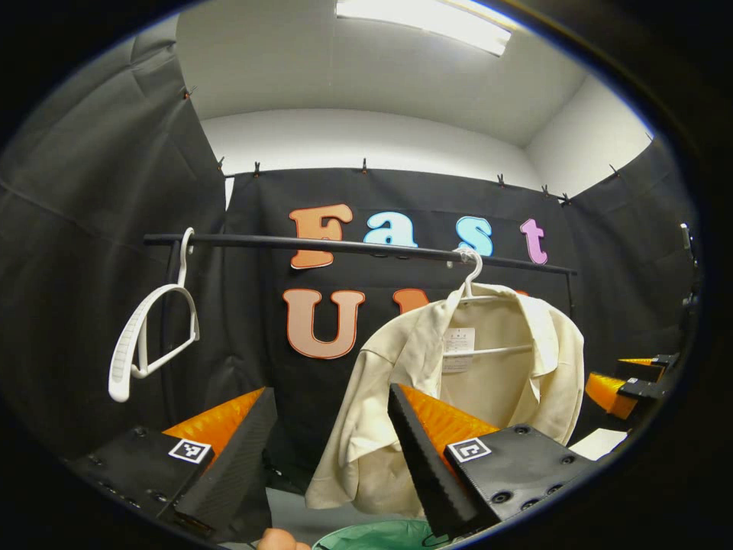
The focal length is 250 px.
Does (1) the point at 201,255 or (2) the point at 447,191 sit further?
(2) the point at 447,191

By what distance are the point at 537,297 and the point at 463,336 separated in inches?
30.56

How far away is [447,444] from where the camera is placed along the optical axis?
7.1cm

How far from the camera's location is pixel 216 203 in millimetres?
917

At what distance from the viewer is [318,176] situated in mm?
1108

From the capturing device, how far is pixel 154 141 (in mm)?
368

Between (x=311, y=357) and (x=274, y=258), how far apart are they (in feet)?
1.57

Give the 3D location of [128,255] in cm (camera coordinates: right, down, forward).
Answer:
(-53.6, -5.5, 35.6)

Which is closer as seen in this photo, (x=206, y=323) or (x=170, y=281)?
(x=170, y=281)

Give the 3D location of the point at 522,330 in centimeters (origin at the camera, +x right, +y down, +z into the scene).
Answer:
(24.6, 9.4, 31.5)

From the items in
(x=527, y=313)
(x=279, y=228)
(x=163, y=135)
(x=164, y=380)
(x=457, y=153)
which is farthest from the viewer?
(x=457, y=153)

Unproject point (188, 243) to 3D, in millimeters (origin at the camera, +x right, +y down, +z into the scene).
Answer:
(-228, -49, 252)

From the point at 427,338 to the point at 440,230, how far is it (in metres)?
0.78

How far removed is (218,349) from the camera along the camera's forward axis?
0.75 meters

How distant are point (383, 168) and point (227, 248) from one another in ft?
2.97

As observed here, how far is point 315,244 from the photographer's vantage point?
311 millimetres

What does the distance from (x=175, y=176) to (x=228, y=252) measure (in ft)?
1.51

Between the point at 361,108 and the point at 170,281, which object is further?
the point at 361,108

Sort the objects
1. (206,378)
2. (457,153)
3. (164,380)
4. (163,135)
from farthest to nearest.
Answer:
1. (457,153)
2. (206,378)
3. (163,135)
4. (164,380)

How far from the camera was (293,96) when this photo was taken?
1.61 meters

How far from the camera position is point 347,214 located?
101.2cm

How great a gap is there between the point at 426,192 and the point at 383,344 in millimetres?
948

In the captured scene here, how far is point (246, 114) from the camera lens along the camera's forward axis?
65.39 inches
